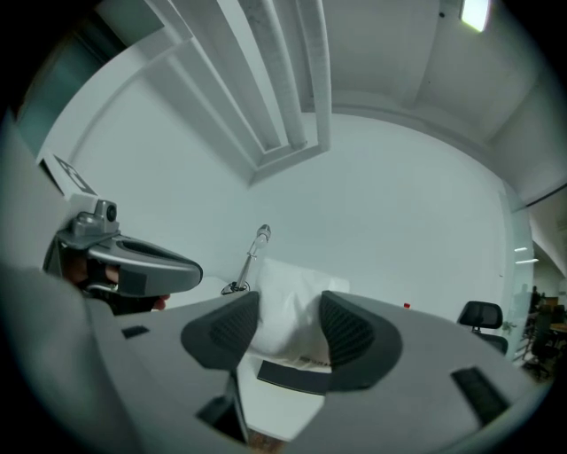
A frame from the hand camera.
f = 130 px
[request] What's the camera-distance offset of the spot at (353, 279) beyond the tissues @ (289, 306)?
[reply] around 53.2cm
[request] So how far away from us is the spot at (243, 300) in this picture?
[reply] around 9.3cm
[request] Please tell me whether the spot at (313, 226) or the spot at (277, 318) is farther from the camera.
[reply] the spot at (313, 226)
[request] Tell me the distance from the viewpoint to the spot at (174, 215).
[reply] around 53.5cm
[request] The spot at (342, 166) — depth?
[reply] around 83.2cm
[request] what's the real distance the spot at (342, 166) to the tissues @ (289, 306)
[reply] around 94.9cm
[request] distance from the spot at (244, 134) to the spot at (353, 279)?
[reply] around 114.6cm
